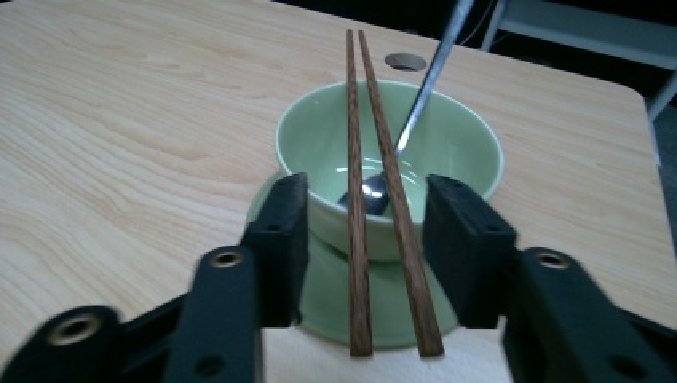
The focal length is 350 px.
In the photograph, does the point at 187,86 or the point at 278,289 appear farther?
the point at 187,86

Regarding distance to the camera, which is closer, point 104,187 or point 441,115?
point 441,115

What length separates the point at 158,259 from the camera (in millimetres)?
207

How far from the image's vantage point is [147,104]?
1.060ft

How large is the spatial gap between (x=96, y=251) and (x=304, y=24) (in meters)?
0.391

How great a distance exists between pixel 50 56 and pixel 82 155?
0.668ft

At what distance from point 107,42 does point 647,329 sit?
52.5 centimetres

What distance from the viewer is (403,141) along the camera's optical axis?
0.721ft

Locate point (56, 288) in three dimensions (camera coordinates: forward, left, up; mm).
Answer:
(192, 157, -54)

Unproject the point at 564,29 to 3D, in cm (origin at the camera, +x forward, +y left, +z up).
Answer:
(150.8, -99.2, 70.9)

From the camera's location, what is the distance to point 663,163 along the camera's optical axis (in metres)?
1.326

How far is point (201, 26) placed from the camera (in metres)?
0.459

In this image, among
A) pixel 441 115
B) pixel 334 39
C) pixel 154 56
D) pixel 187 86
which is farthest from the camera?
pixel 334 39

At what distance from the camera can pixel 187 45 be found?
41.6 centimetres

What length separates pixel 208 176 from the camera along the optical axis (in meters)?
0.259

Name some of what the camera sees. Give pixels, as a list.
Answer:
- chopsticks [356,198]

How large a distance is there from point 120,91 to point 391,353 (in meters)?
0.341

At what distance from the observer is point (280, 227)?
0.078 metres
